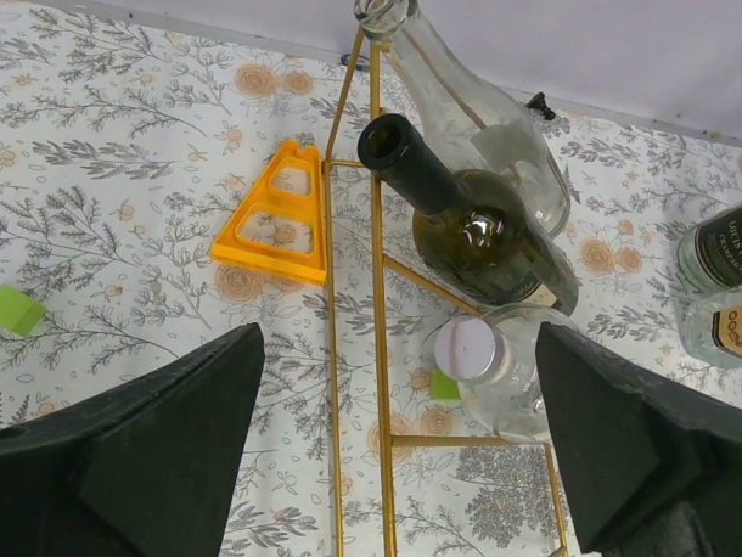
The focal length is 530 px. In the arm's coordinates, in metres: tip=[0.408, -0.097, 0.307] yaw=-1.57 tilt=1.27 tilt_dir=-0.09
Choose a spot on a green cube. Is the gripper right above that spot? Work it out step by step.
Green cube: pixel (12, 310)
Where the gripper would land: (295, 429)
Offset right in the picture: about -0.204 m
Offset up in the picture: about 0.070 m
Picture right, in the arm's axes = (cos(yaw), sin(yaw)) = (cos(-1.57), sin(-1.57)) = (0.001, -1.000)
Picture up, in the arm's axes = (-sin(yaw), cos(yaw)) = (1.000, 0.001)
Move = offset right * picture right + offset up * picture up = -0.204 * (0.001, -1.000) + 0.070 * (1.000, 0.001) = (0.070, 0.204) m
New position = tip + move = (0.408, -0.097) + (0.070, 0.204) = (0.478, 0.107) m
Distance to move = sqrt(0.070^2 + 0.204^2) = 0.216 m
Lined up (within 0.02 m)? 0.216 >= 0.02, so no
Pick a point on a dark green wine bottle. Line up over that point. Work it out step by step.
Dark green wine bottle: pixel (485, 246)
Where the gripper would land: (295, 429)
Offset right in the picture: about 0.086 m
Offset up in the picture: about 0.092 m
Picture right, in the arm's axes = (cos(yaw), sin(yaw)) = (cos(-1.57), sin(-1.57)) = (0.001, -1.000)
Picture up, in the arm's axes = (-sin(yaw), cos(yaw)) = (1.000, 0.001)
Move = offset right * picture right + offset up * picture up = 0.086 * (0.001, -1.000) + 0.092 * (1.000, 0.001) = (0.092, -0.086) m
New position = tip + move = (0.408, -0.097) + (0.092, -0.086) = (0.500, -0.183) m
Distance to move = sqrt(0.092^2 + (-0.086)^2) = 0.126 m
Lined up before the move (within 0.02 m)? 0.126 >= 0.02, so no
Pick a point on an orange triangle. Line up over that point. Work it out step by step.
Orange triangle: pixel (299, 265)
Where the gripper would land: (295, 429)
Offset right in the picture: about -0.009 m
Offset up in the picture: about 0.131 m
Picture right, in the arm's axes = (cos(yaw), sin(yaw)) = (cos(-1.57), sin(-1.57)) = (0.001, -1.000)
Picture up, in the arm's axes = (-sin(yaw), cos(yaw)) = (1.000, 0.001)
Move = offset right * picture right + offset up * picture up = -0.009 * (0.001, -1.000) + 0.131 * (1.000, 0.001) = (0.131, 0.009) m
New position = tip + move = (0.408, -0.097) + (0.131, 0.009) = (0.539, -0.088) m
Distance to move = sqrt(0.131^2 + 0.009^2) = 0.131 m
Lined up before the move (within 0.02 m)? 0.131 >= 0.02, so no
